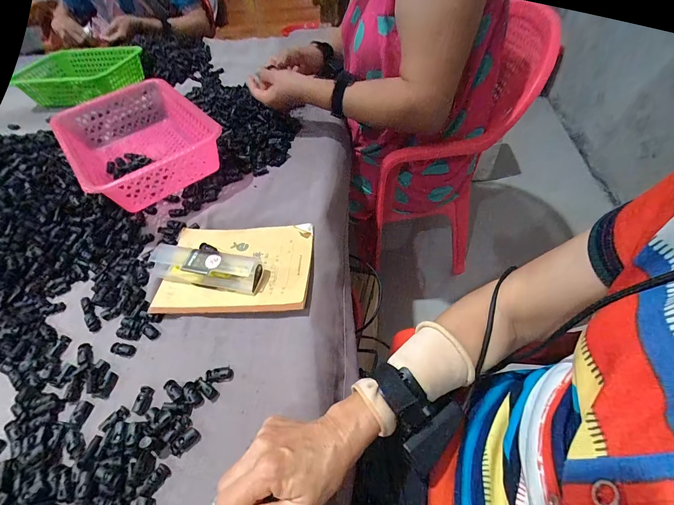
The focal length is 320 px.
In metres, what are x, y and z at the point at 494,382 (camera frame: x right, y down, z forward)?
(0.175, 0.145, 0.354)

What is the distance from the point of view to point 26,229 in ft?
1.60

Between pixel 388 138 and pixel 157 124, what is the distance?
0.51m

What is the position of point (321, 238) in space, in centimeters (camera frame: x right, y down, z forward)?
(-2.4, -2.1, 47.6)

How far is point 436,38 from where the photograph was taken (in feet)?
1.43

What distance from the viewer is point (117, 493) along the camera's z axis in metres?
0.29

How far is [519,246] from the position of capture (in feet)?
5.22

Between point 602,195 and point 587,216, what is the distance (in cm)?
12.1

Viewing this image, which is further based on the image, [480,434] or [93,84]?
[93,84]

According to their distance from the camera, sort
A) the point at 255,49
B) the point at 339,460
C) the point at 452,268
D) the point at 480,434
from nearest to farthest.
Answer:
the point at 339,460 < the point at 480,434 < the point at 255,49 < the point at 452,268

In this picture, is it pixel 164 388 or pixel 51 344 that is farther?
pixel 51 344

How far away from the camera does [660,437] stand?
165 millimetres

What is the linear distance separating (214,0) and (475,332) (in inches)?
84.91

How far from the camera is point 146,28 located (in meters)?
0.95

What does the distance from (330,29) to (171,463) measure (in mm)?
1366

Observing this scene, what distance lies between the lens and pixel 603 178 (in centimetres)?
134.9

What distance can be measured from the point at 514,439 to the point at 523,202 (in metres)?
1.51

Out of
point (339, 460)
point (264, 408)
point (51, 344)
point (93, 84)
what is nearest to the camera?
point (339, 460)

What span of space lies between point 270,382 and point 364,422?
0.403ft

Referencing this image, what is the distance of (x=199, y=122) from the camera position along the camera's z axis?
559 millimetres

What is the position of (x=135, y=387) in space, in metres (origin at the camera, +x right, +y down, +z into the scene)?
(-0.234, 0.157, 0.370)

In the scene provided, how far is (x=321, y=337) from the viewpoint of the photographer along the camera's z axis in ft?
1.28

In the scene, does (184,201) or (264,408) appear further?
(184,201)
